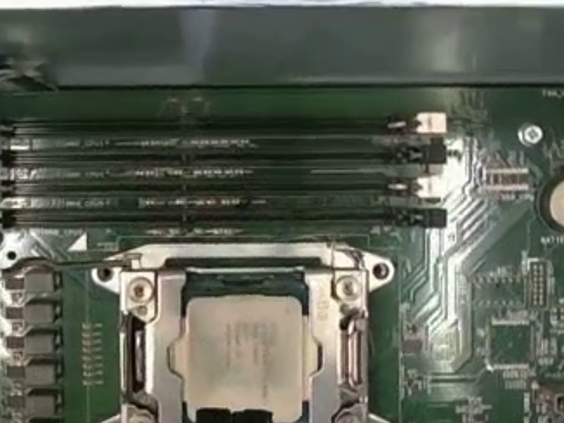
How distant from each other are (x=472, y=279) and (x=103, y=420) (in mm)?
136

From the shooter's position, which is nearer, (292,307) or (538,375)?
(292,307)

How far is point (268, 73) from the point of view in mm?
214

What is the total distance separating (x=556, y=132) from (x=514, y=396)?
9.2 cm

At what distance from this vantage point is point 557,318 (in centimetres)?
25.4

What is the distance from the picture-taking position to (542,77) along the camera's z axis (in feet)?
0.767

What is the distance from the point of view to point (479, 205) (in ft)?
0.812

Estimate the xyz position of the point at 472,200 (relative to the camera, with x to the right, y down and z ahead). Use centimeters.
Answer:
(6.4, -0.4, 24.7)

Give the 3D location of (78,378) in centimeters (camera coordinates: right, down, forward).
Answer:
(-6.9, 5.7, 23.2)

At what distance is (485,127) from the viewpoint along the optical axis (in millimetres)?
246

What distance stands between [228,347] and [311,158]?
0.226 feet

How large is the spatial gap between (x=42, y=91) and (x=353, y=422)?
0.499 ft

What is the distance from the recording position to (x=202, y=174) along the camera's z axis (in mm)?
232

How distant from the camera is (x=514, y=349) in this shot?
0.252 metres

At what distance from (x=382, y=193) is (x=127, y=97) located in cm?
9.2

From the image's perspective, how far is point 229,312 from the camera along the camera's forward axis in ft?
0.754

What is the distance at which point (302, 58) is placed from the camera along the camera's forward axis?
18.8cm

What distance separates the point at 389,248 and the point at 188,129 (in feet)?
0.263

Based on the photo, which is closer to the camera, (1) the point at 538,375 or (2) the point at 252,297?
(2) the point at 252,297

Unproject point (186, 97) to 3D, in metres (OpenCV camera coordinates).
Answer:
(-0.032, -0.038, 0.230)
